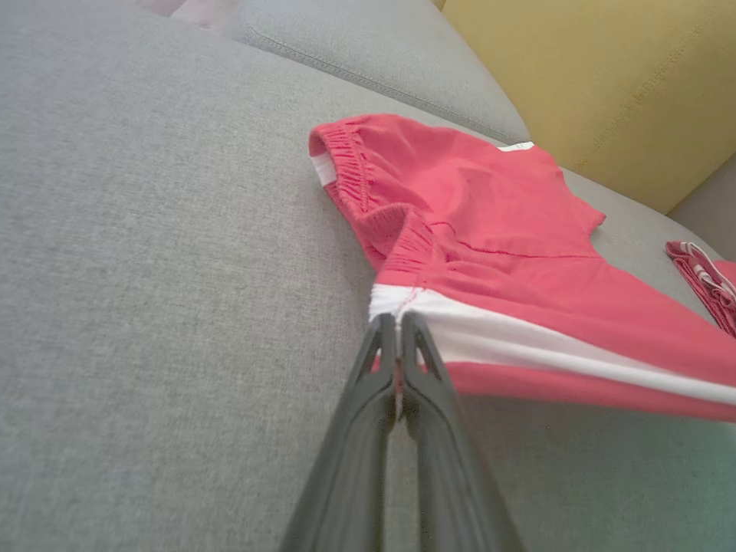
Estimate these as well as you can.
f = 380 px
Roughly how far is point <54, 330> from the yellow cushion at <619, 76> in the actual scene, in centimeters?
78.9 centimetres
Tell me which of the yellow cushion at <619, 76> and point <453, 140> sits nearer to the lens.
point <453, 140>
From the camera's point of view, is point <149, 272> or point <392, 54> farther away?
point <392, 54>
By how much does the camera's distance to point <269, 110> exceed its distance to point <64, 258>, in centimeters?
13.0 centimetres
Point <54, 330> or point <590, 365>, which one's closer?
point <590, 365>
